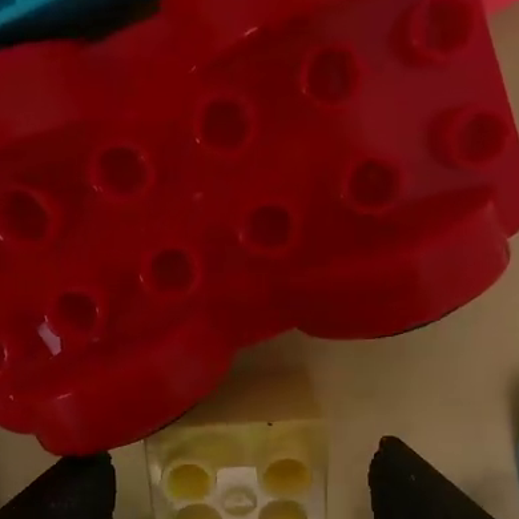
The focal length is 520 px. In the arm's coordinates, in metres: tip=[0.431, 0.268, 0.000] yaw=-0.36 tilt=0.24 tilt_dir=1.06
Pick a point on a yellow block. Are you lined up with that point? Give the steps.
Yellow block: at (236, 454)
Where the gripper would land: (240, 466)
Gap right in the picture: about -0.001 m
Gap up in the picture: about 0.005 m
Picture right, in the arm's axes = (cos(yaw), sin(yaw)) = (cos(-0.36), sin(-0.36)) = (0.936, -0.352)
Picture up, in the arm's axes = (-sin(yaw), cos(yaw)) = (0.352, 0.936)
Move = gap right * picture right + gap up * picture up = -0.001 * (0.936, -0.352) + 0.005 * (0.352, 0.936) = (0.001, 0.005) m
Goal = tip + move = (0.431, 0.268) + (0.001, 0.005) = (0.432, 0.273) m
Distance to move = sqrt(0.001^2 + 0.005^2) = 0.005 m
Lined up (within 0.02 m)? 0.005 < 0.02, so yes
